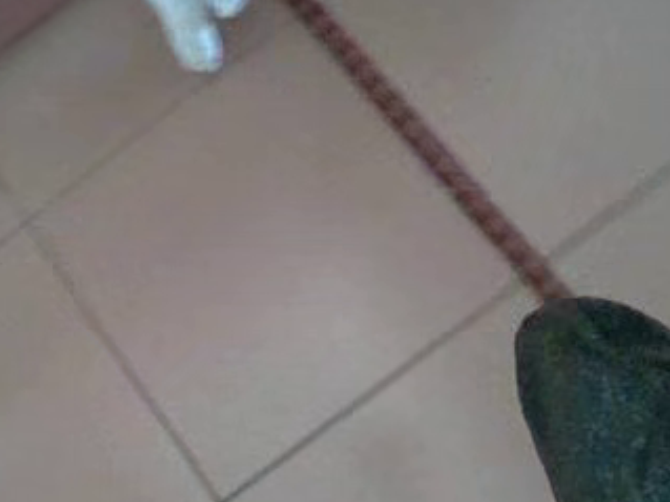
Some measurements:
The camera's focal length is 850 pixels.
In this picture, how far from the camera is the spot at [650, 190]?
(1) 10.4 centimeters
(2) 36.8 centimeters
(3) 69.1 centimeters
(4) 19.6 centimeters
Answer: (3) 69.1 centimeters
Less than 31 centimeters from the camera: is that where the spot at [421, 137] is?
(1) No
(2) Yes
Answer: (1) No
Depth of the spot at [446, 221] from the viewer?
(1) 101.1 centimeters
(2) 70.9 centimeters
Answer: (2) 70.9 centimeters
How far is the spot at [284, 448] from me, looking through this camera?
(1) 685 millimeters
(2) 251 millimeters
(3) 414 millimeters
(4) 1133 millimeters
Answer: (1) 685 millimeters
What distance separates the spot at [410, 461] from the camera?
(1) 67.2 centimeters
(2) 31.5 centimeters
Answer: (1) 67.2 centimeters
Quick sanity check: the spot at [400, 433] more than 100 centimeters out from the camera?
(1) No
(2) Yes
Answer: (1) No
